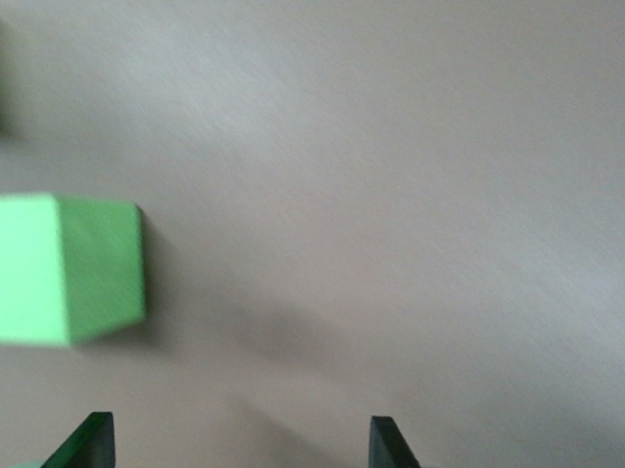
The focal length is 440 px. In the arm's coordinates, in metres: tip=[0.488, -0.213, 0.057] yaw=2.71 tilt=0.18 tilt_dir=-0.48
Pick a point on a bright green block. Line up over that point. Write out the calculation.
Bright green block: pixel (44, 268)
Spot straight below the gripper: (272, 383)
Error right in the image ≈ -0.081 m
Error up in the image ≈ 0.065 m
Image right, in the arm's axes = (cos(yaw), sin(yaw)) = (cos(2.71), sin(2.71)) = (-0.908, 0.418)
Image up, in the arm's axes = (-sin(yaw), cos(yaw)) = (-0.418, -0.908)
Move = error right * image right + error up * image up = -0.081 * (-0.908, 0.418) + 0.065 * (-0.418, -0.908) = (0.046, -0.093) m
Target = tip + move = (0.488, -0.213) + (0.046, -0.093) = (0.534, -0.306) m
Distance to move = sqrt(0.046^2 + (-0.093)^2) = 0.104 m
Lined up before the move (within 0.02 m)? 0.104 >= 0.02, so no
